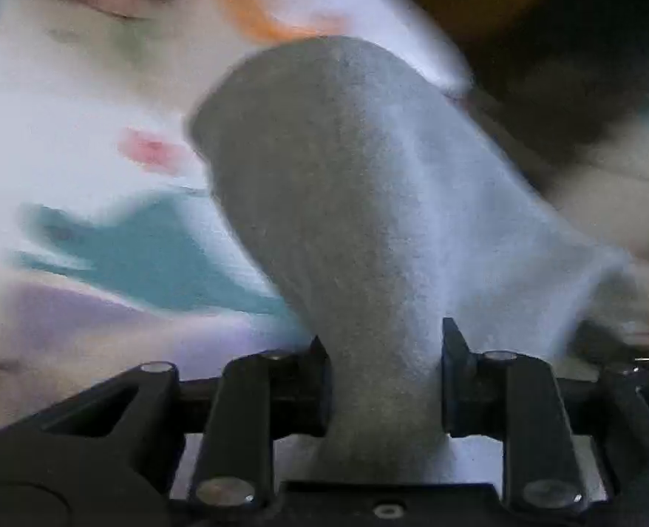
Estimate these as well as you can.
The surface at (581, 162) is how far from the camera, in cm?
about 119.7 centimeters

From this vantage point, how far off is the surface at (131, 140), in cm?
about 47.7 centimeters

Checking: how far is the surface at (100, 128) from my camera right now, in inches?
about 18.0 inches

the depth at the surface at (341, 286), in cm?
about 12.1 centimeters

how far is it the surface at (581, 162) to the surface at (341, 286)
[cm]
about 125.9 centimeters

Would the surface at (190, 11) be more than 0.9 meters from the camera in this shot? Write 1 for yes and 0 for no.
0

